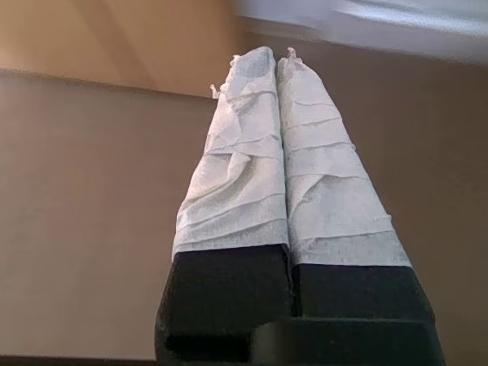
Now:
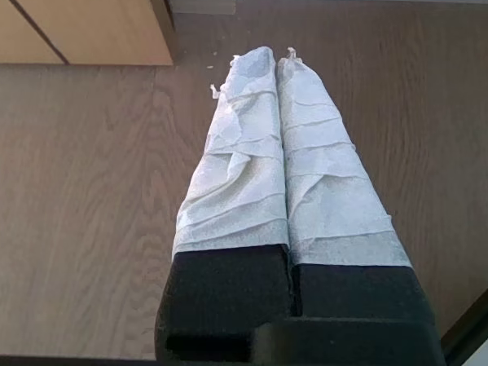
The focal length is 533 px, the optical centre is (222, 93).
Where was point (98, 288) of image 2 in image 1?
[154, 312]
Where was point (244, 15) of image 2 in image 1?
[323, 60]
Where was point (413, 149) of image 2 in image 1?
[485, 215]
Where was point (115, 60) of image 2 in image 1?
[193, 91]
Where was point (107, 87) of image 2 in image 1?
[183, 115]
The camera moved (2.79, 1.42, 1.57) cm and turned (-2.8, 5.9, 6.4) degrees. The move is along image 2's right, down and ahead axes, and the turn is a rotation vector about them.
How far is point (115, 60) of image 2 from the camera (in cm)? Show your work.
Same point in image 1: (193, 91)
Lens distortion: small
With the camera's turn undone = (193, 91) rotated by (2.8, -5.9, -6.4) degrees = (136, 71)
Disparity in x = 136 − 115 = 21 px
Pixels from centre = 136 − 222 = -86 px
Depth = (focal length × move right − pixels from centre × move ahead) ÷ disparity = (533 × 2.79 − (-86) × 1.57) ÷ 21 = (1487.07 − (-135.02)) ÷ 21 = 1622.09 ÷ 21 = 77.2 cm
